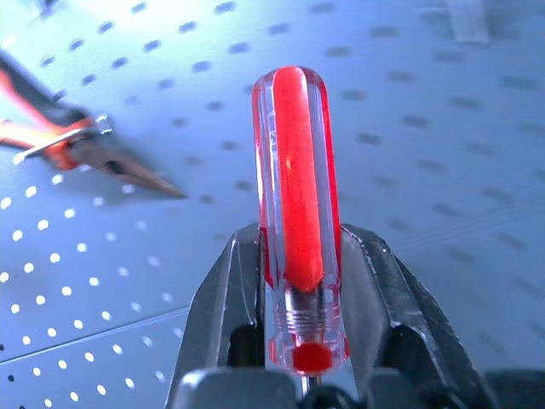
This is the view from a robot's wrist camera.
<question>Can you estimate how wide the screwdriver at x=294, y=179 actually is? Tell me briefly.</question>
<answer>The real-world width of the screwdriver at x=294, y=179 is close to 0.022 m.</answer>
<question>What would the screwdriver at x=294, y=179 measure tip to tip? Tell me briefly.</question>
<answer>Judging from the image, the screwdriver at x=294, y=179 is about 0.090 m long.</answer>
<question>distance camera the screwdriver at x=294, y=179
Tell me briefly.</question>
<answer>Measured from the camera, the screwdriver at x=294, y=179 is 0.094 m away.</answer>
